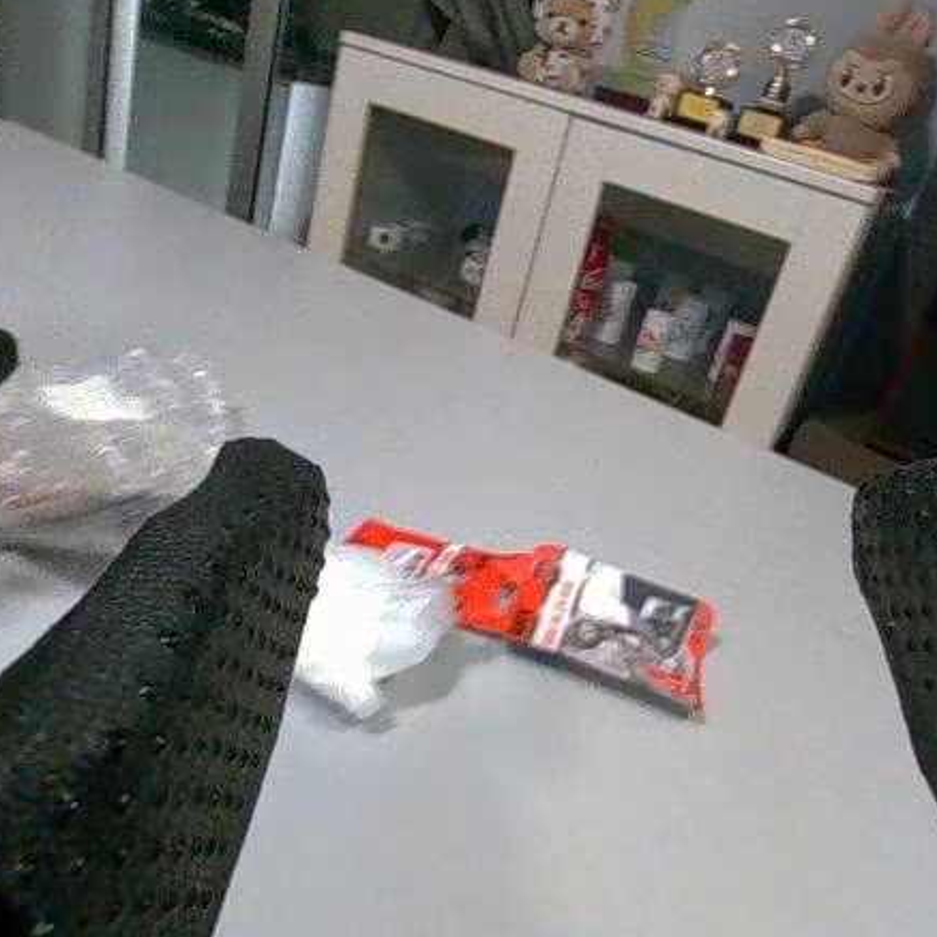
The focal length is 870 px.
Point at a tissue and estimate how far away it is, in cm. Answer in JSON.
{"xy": [363, 629], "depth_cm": 28.1}
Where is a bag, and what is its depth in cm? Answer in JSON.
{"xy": [71, 447], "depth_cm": 30.2}
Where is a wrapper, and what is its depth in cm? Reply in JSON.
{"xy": [567, 603], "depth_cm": 35.9}
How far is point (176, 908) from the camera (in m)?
0.064
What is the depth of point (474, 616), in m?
0.336
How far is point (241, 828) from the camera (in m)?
0.076
